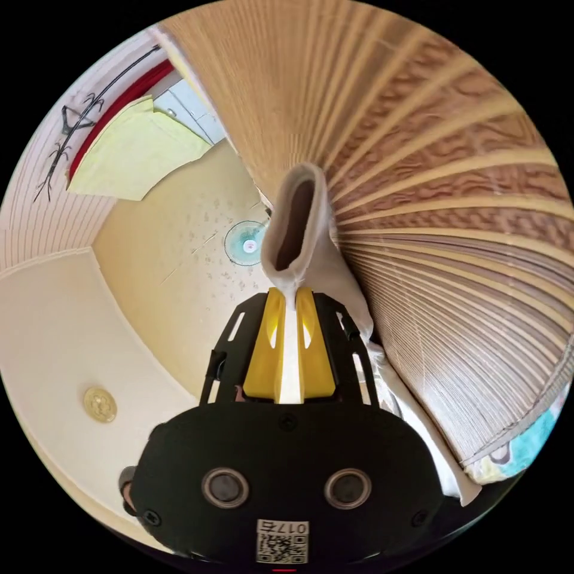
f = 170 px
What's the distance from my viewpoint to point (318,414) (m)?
0.045 m.
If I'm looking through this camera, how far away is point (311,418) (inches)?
1.7 in.
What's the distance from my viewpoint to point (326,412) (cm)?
4.5 cm.
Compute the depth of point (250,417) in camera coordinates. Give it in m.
0.044 m.
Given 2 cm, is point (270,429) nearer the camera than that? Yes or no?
No.
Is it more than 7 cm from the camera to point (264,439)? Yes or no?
No.
